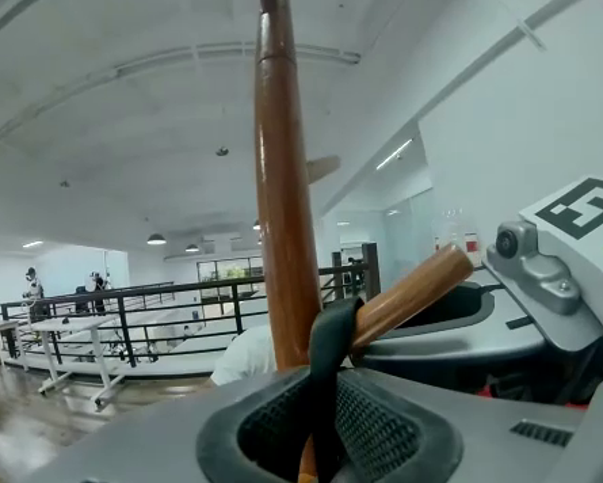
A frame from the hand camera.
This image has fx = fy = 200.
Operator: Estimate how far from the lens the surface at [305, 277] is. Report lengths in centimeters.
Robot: It's 10.7 centimeters away.
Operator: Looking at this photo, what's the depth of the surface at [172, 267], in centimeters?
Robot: The camera is 534.2 centimeters from the surface at [172, 267].
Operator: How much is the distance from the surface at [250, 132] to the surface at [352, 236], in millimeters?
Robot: Just about 3215 millimeters.
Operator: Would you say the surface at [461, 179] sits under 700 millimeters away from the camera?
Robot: no
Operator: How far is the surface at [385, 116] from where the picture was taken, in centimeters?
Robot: 170.9 centimeters from the camera.
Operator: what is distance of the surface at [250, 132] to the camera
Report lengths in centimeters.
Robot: 354.1 centimeters, roughly.
